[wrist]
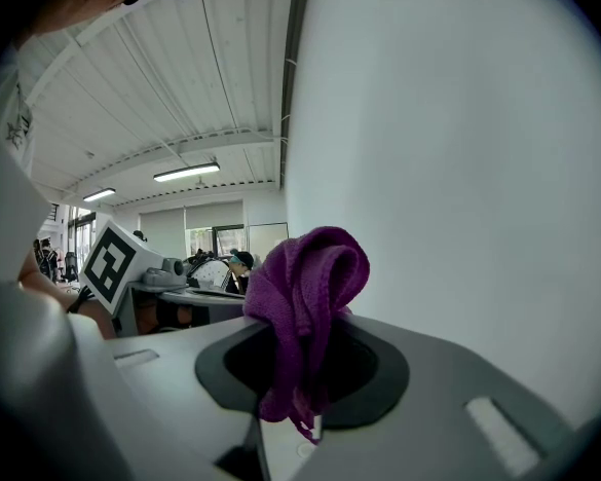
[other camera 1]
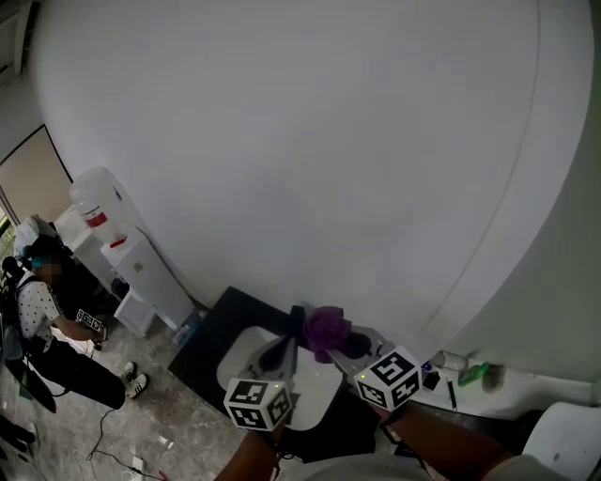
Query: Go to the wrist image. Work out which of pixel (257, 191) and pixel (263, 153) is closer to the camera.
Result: pixel (263, 153)
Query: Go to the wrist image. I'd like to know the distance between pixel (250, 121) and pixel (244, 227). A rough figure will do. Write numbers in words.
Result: eight feet
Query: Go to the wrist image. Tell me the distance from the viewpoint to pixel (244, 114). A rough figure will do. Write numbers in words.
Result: five feet
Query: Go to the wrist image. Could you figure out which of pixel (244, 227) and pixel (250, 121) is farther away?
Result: pixel (244, 227)
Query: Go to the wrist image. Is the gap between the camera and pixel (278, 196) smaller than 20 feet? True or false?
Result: true
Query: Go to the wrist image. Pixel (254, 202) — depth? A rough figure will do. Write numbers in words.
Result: thirteen feet
